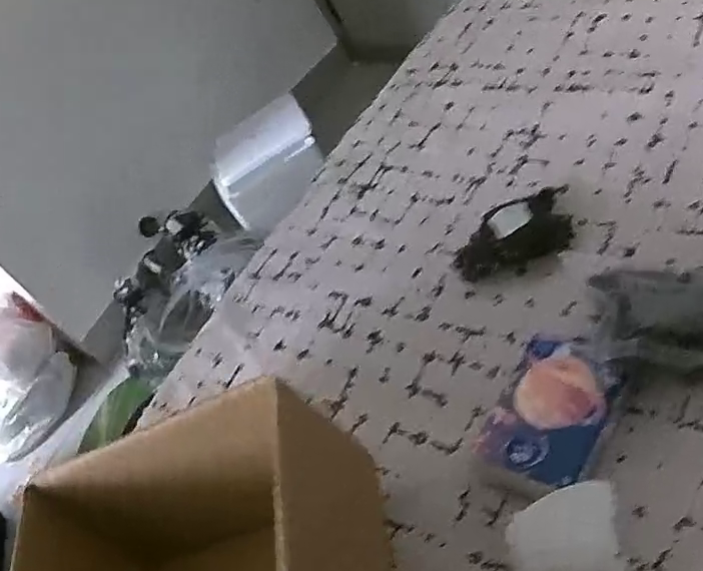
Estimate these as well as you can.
Of the surface at <87, 405> and the surface at <494, 111>, the shallower in depth is the surface at <494, 111>.
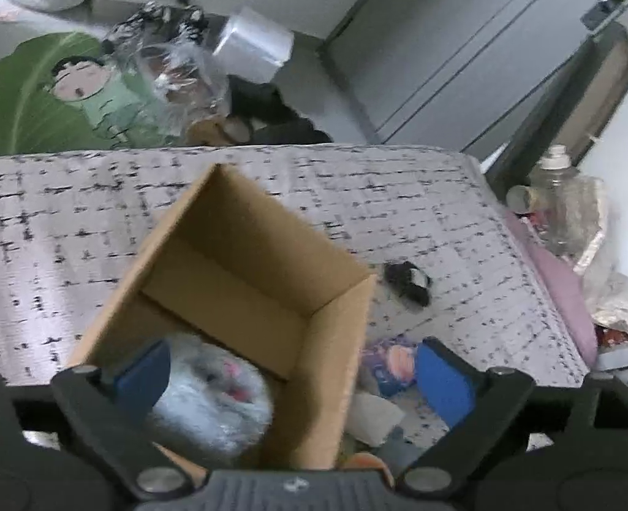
Of the surface at <601, 232> and the surface at <74, 221>, the shallower in depth is the surface at <74, 221>.
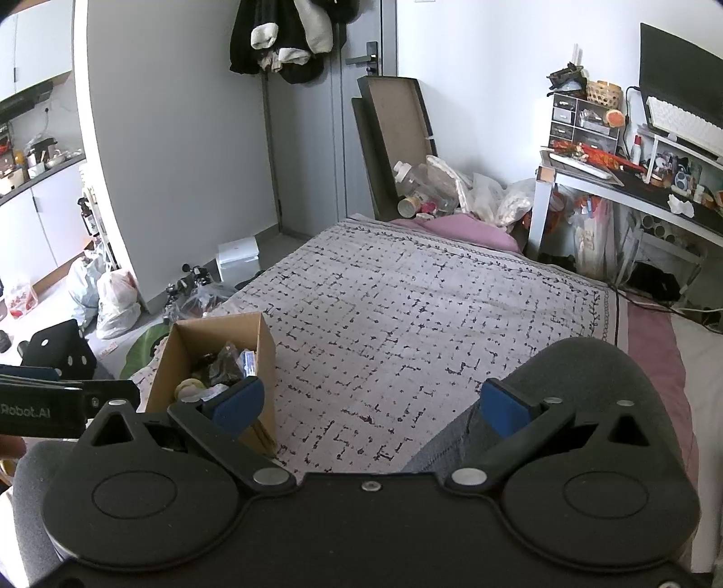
Of the surface at <170, 272> and the surface at <460, 18>, the shallower in depth is the surface at <460, 18>.
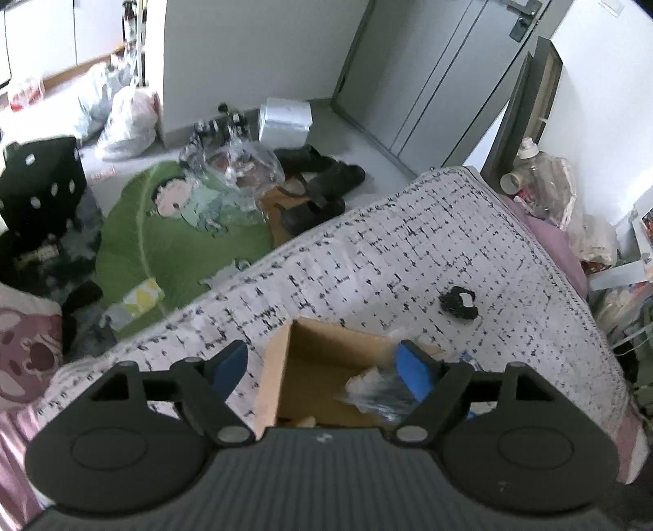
Of the surface at <342, 132> and the surface at <333, 197>, the shallower in depth is the surface at <333, 197>.
